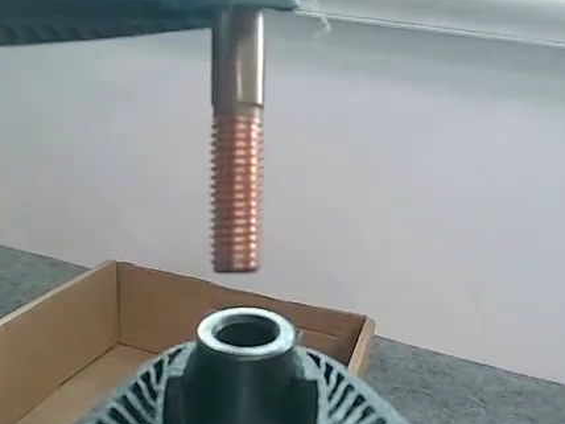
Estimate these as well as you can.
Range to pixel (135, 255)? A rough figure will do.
0.54 m

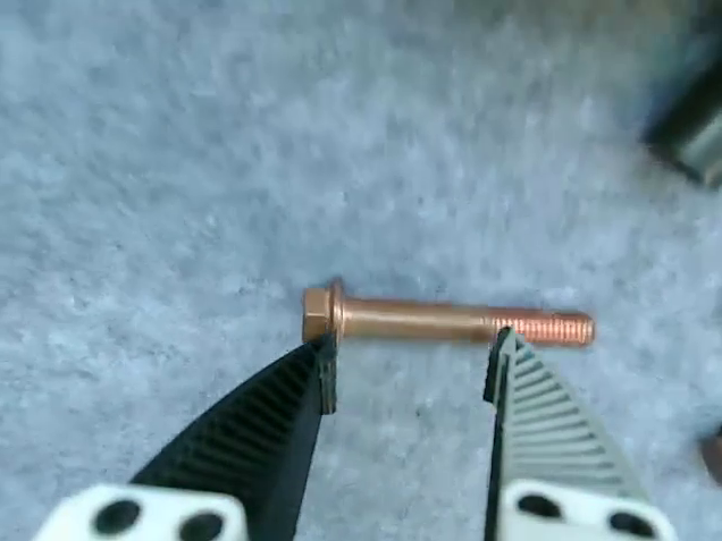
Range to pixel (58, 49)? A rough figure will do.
0.10 m

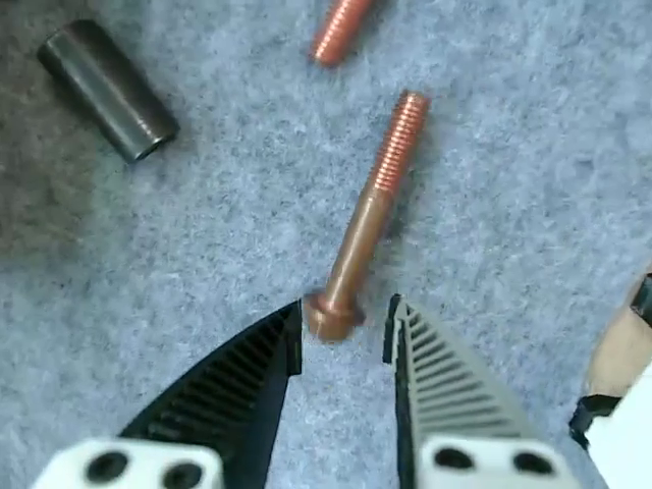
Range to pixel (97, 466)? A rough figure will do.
0.07 m

